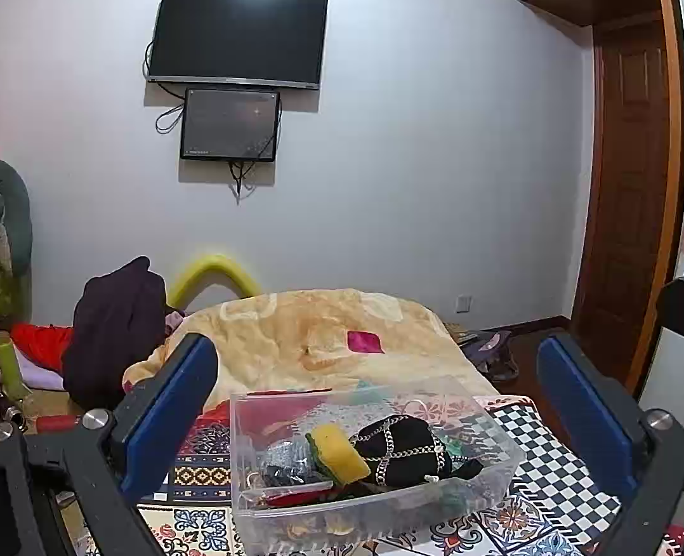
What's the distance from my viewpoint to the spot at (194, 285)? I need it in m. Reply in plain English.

The camera is 1.62 m from the spot at (194, 285).

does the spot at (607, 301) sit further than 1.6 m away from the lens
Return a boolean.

true

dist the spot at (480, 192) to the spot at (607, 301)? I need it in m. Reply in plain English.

Somewhere around 1.10 m.

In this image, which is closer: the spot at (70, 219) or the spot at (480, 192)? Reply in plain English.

The spot at (70, 219), I think.

